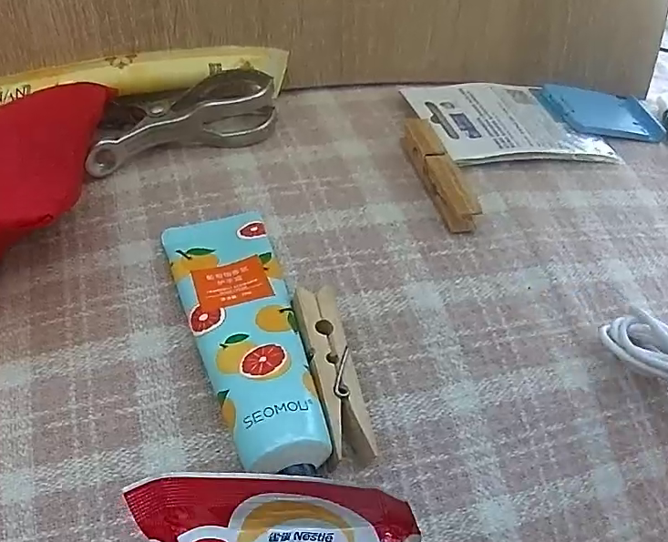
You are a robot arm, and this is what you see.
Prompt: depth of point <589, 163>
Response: It's 28 centimetres away.

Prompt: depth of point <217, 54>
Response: It's 26 centimetres away.

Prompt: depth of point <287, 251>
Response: It's 22 centimetres away.

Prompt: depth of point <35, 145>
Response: It's 20 centimetres away.

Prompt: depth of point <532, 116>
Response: It's 30 centimetres away.

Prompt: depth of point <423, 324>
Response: It's 20 centimetres away.

